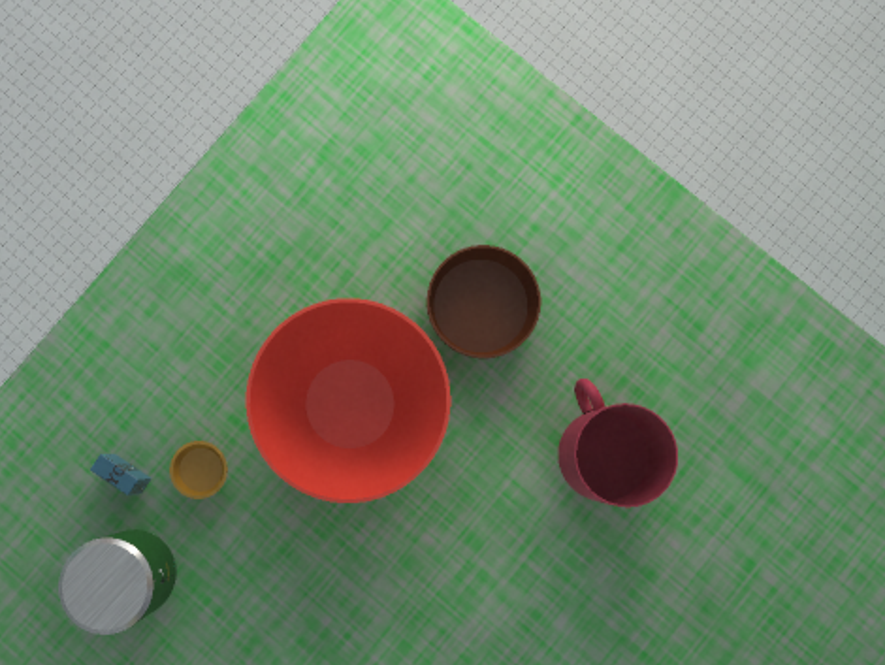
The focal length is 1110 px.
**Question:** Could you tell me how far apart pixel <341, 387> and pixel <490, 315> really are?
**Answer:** 0.146m

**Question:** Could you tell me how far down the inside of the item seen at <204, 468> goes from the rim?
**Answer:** 0.012m

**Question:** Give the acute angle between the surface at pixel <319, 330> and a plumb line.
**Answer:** 31°

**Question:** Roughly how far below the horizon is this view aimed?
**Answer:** 83°

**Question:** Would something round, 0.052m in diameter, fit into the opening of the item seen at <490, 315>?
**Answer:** yep

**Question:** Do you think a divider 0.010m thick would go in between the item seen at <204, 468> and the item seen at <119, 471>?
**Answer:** yep

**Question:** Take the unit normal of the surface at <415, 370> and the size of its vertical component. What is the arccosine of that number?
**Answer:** 57°

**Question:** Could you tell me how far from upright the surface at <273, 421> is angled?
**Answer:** 31°

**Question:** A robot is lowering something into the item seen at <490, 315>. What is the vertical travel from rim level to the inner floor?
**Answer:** 0.029m

